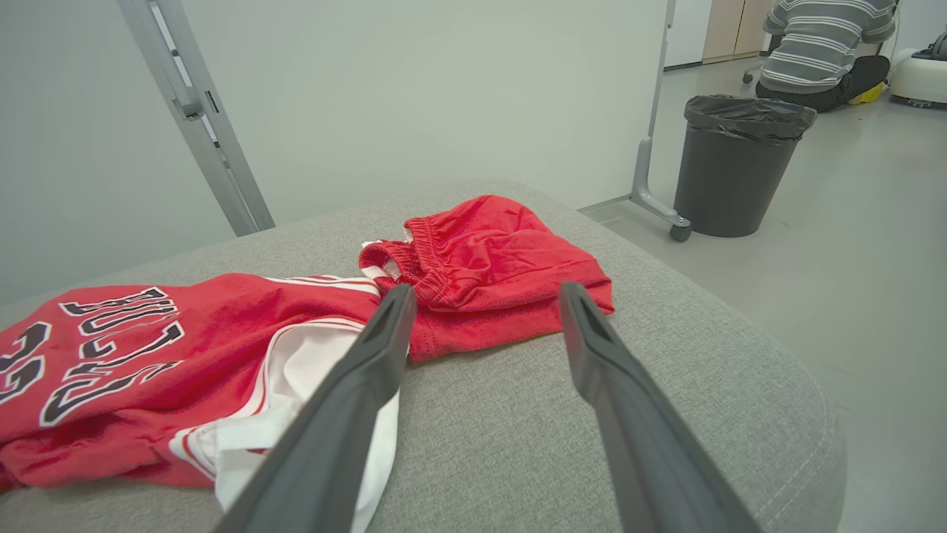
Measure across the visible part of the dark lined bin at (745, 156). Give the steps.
Real span ≈ 36.9 cm
Opposite edges: (737, 237), (752, 98)
Apparent span = √((752 − 737)² + (237 − 98)²) = 140 px
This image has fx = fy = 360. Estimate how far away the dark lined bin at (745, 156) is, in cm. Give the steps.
Depth = focal length × real span / apparent span = 360 × 36.9 / 140 = 94.9 cm
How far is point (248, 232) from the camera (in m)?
0.72
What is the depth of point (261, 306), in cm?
24.5
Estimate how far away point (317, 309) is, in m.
0.24
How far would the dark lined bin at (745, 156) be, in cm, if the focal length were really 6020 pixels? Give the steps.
Depth = focal length × real span / apparent span = 6020 × 36.9 / 140 = 1586.7 cm
